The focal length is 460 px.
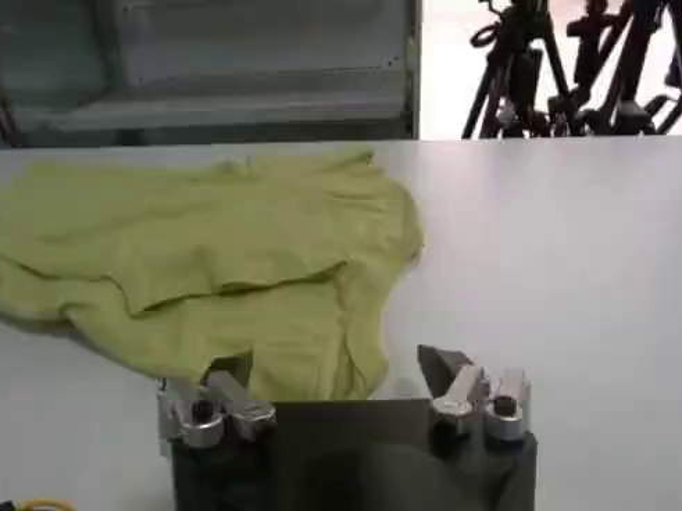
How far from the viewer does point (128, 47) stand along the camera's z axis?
1405 mm

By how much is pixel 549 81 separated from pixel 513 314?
114.5 centimetres

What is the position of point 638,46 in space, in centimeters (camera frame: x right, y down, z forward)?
(65.3, -45.9, 102.9)

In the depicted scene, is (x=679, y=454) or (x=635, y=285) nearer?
(x=679, y=454)

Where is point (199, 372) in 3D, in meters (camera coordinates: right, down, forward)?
(-0.078, 0.064, 0.249)

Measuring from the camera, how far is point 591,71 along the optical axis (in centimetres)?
104.9

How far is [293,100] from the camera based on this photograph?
3.610 feet

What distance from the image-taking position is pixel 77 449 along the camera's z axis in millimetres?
214

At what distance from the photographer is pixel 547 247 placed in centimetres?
34.0

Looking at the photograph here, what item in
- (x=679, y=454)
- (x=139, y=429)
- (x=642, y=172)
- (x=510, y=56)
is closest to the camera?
(x=679, y=454)

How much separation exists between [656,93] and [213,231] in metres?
1.334

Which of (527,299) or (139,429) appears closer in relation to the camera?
(139,429)

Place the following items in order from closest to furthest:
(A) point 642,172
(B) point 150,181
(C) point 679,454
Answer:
1. (C) point 679,454
2. (A) point 642,172
3. (B) point 150,181

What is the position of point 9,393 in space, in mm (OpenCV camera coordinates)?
(-185, 77, 247)

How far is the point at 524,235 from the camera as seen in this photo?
1.170ft

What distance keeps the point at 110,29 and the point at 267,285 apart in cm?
142.3

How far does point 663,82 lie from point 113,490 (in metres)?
1.532

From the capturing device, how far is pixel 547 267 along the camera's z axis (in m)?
0.319

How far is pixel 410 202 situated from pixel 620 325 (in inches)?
7.70

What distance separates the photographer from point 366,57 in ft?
4.323

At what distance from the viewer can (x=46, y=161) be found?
1.953ft

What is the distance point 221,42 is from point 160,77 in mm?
239

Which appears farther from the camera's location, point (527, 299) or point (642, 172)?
point (642, 172)
